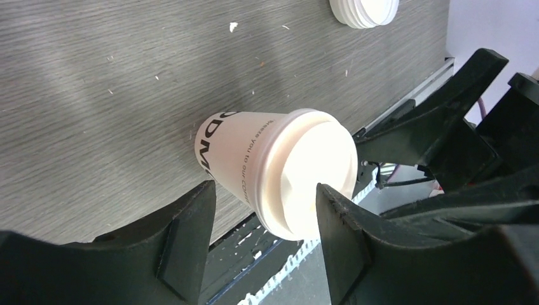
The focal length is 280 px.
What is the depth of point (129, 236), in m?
0.073
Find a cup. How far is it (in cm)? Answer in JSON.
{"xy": [268, 154], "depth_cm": 15.7}
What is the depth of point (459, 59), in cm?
61.8
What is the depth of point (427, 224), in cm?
16.1
